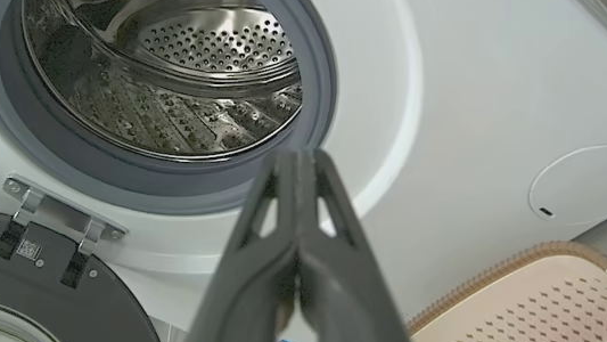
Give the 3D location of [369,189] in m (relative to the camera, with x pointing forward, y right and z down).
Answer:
(0.586, 0.067, 0.018)

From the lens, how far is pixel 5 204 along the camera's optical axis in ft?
2.03

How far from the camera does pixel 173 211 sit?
2.097 ft

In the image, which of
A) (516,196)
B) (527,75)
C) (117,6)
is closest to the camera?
(527,75)

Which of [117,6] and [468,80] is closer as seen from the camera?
[468,80]

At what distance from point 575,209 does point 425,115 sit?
0.21m

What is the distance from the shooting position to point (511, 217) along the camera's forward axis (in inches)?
23.70

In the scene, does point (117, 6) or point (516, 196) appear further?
point (117, 6)

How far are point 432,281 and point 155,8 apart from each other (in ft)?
1.88

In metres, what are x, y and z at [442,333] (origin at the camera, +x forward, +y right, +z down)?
(0.590, 0.141, 0.165)

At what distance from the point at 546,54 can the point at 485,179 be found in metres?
0.15

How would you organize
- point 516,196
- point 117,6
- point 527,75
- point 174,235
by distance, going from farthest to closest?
point 117,6
point 174,235
point 516,196
point 527,75

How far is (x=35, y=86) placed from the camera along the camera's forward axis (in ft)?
1.88

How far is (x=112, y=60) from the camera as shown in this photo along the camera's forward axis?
0.89 meters

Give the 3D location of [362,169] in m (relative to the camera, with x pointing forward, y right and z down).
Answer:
(0.573, 0.059, -0.003)

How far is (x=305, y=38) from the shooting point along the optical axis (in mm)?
474

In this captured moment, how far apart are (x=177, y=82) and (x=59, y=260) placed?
1.316 feet

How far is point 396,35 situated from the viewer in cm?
47.1

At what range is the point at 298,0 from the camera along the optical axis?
0.45m

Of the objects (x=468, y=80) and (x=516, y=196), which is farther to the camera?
(x=516, y=196)

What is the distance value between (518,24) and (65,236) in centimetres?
49.9

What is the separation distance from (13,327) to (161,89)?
455 millimetres

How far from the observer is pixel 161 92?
2.943 ft
